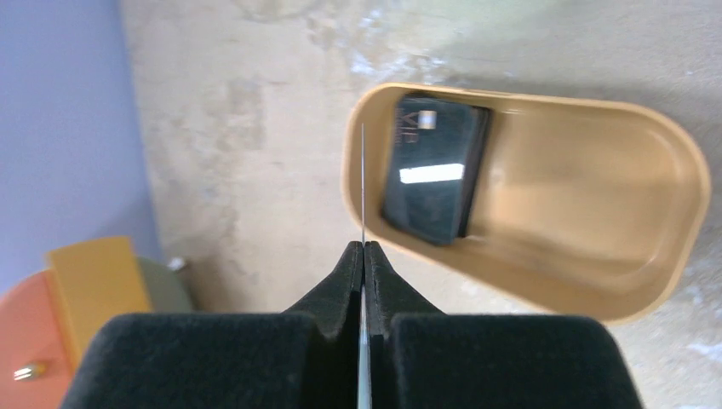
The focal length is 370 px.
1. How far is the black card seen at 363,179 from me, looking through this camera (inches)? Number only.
10.4
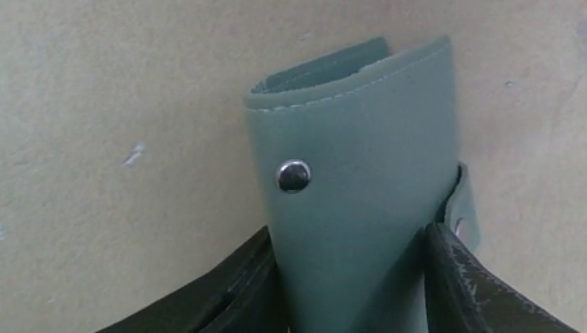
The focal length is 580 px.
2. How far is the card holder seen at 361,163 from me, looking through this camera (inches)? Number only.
5.4
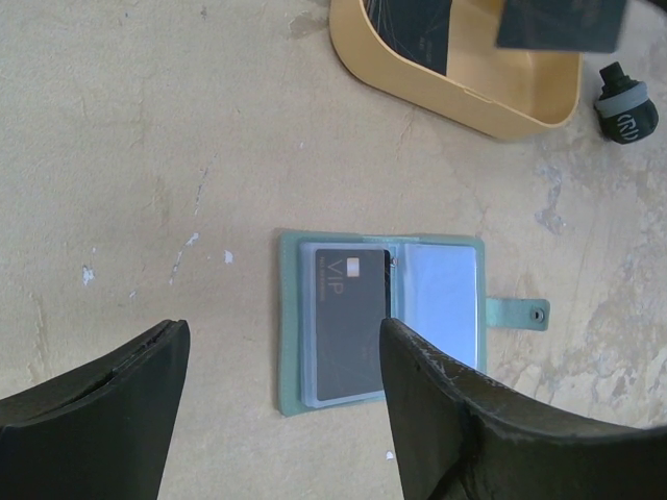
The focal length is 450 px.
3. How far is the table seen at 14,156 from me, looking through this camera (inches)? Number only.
7.8
